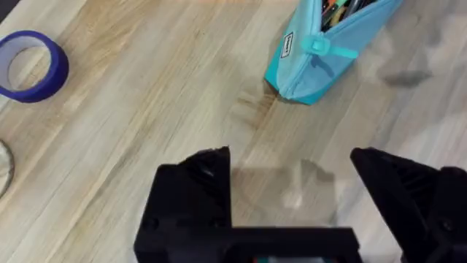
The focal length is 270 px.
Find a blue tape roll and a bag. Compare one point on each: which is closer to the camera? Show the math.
Blue tape roll: pixel (22, 40), depth: about 36.8 cm
Bag: pixel (315, 54), depth: about 28.3 cm
Comparison: 28.3 < 36.8
Answer: bag
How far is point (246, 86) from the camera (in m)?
0.37
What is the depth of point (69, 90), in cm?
37.2
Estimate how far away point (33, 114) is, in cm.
36.6
